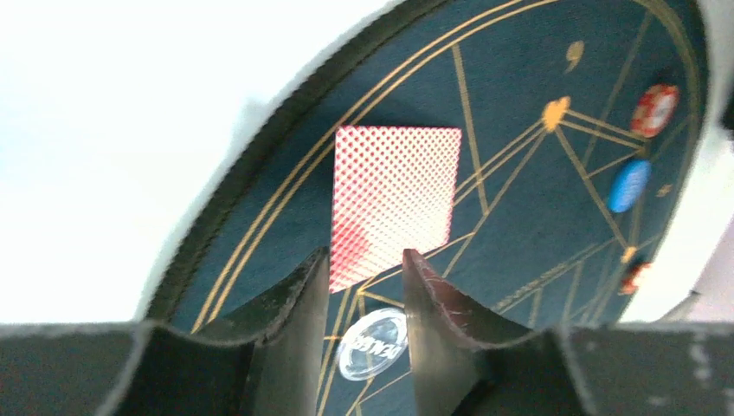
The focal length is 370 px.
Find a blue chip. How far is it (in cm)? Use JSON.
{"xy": [627, 186], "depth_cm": 32.9}
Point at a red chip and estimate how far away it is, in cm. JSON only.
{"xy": [659, 101], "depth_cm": 28.3}
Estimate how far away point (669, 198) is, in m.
0.417
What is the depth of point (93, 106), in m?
0.110
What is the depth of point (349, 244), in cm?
17.1
